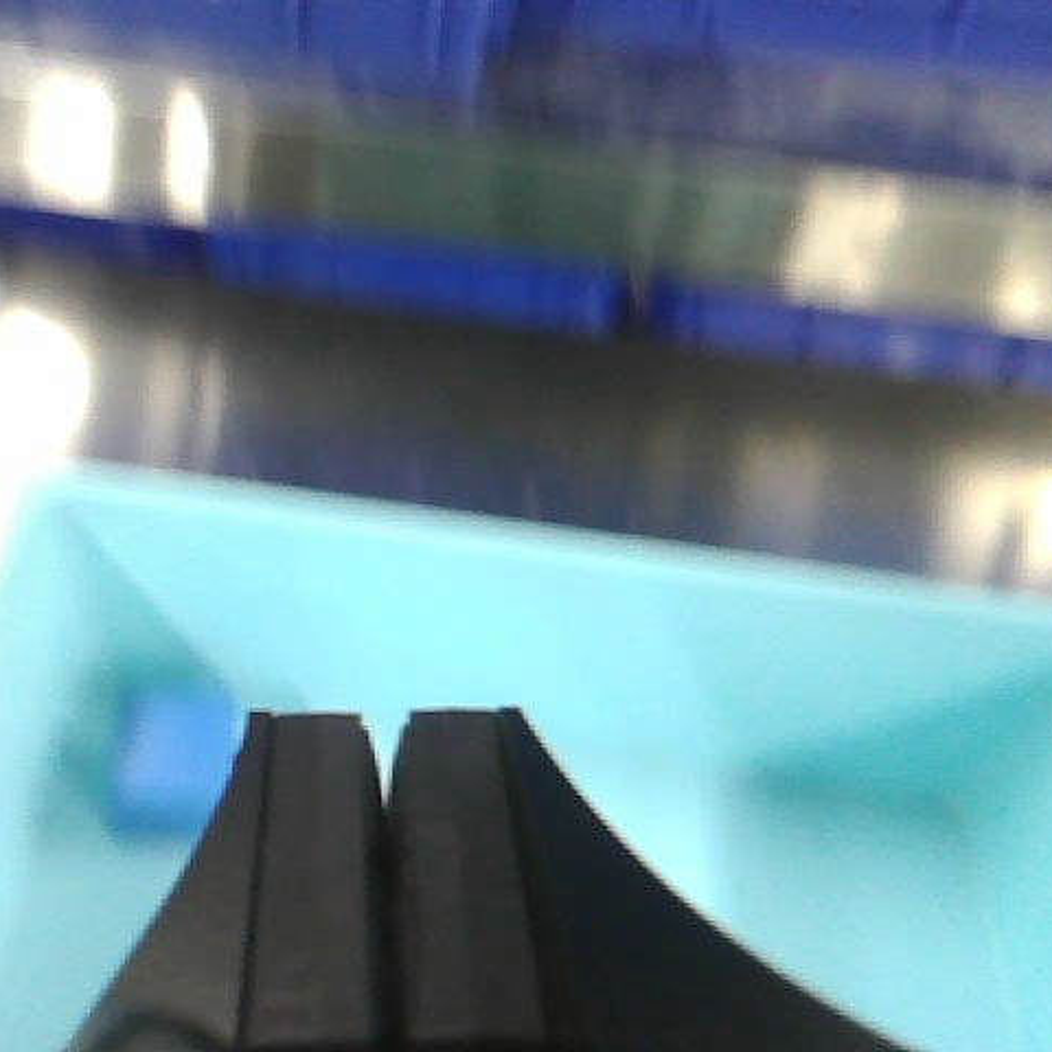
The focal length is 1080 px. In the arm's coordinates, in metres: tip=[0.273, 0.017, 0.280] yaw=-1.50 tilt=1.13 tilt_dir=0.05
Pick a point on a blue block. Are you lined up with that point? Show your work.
Blue block: pixel (167, 759)
Spot straight below the gripper: (383, 759)
Gap right in the image ≈ -0.052 m
Gap up in the image ≈ 0.103 m
Image right, in the arm's axes = (cos(yaw), sin(yaw)) = (cos(-1.50), sin(-1.50)) = (0.071, -0.997)
Image up, in the arm's axes = (-sin(yaw), cos(yaw)) = (0.997, 0.071)
Move = gap right × image right + gap up × image up = -0.052 × (0.071, -0.997) + 0.103 × (0.997, 0.071) = (0.099, 0.059) m
Target = tip + move = (0.273, 0.017) + (0.099, 0.059) = (0.372, 0.076) m
Length of the move = √(0.099² + 0.059²) = 0.115 m
Lined up (within 0.02 m)? 0.115 ≥ 0.02, so no
